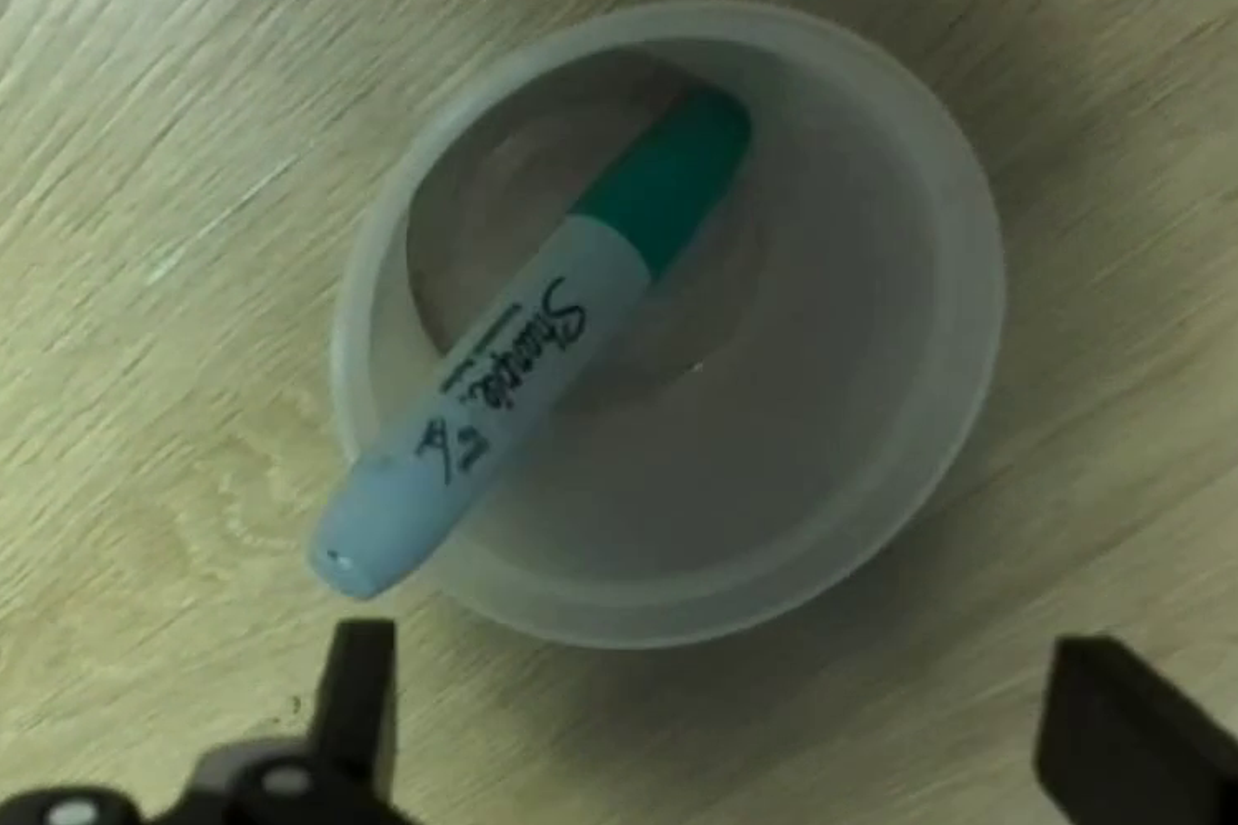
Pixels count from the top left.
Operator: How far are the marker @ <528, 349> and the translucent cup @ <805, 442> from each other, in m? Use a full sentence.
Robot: The distance separating the marker @ <528, 349> and the translucent cup @ <805, 442> is roughly 0.088 m.
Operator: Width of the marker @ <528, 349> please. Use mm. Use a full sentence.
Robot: A gripper closing on the marker @ <528, 349> needs an opening of about 22 mm.
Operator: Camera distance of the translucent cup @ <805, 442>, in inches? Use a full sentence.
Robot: The range from the camera to the translucent cup @ <805, 442> is 11.3 in.
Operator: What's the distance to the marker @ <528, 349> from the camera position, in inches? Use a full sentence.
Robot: From the lens, the marker @ <528, 349> is about 9.2 in away.
